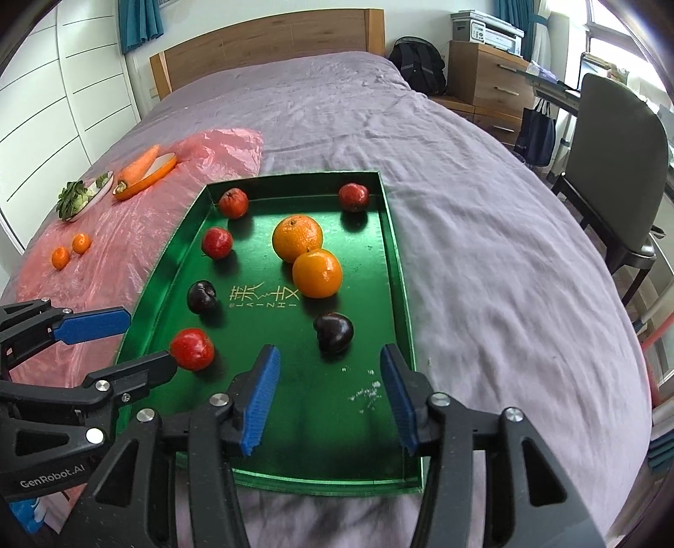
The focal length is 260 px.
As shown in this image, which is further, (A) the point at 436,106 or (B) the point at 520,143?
(B) the point at 520,143

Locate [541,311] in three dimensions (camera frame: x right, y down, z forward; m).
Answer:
(0.180, 0.024, 0.165)

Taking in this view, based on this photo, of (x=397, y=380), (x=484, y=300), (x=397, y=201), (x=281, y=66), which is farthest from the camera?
(x=281, y=66)

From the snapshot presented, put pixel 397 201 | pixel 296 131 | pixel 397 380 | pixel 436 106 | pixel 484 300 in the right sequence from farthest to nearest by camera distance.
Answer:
1. pixel 436 106
2. pixel 296 131
3. pixel 397 201
4. pixel 484 300
5. pixel 397 380

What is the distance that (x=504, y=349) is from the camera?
0.507 ft

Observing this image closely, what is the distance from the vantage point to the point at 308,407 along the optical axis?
0.511ft

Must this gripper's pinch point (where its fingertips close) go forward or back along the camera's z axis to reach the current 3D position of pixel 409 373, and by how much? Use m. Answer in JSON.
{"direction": "back", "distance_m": 0.036}

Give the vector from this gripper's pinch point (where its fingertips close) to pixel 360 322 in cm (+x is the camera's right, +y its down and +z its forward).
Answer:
(2.3, -0.7, 6.4)

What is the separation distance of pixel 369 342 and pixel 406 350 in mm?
35

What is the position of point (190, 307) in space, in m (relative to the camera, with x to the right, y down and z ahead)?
(-0.115, 0.021, 0.194)

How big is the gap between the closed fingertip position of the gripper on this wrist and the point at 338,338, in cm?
3.9

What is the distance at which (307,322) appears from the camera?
0.196 metres

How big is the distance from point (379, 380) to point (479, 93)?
1631 millimetres

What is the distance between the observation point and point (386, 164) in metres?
0.333

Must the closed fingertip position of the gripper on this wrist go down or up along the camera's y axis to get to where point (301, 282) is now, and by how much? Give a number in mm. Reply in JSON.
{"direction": "up", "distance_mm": 37}

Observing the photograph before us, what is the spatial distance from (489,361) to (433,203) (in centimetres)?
18.0

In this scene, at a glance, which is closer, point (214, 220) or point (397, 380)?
point (397, 380)

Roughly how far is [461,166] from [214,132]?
44.7 centimetres

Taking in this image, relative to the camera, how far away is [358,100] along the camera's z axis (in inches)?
24.64

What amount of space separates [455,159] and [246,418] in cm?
41.8

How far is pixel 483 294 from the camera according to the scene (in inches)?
7.34

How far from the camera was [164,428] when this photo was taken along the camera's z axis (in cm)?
6.4

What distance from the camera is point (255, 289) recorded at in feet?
0.716

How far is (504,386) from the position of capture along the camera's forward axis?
0.453ft

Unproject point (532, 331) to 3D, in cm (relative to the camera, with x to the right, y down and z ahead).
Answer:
(16.1, 3.8, 15.7)

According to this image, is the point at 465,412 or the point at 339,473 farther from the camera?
the point at 339,473

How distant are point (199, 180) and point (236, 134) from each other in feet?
0.424
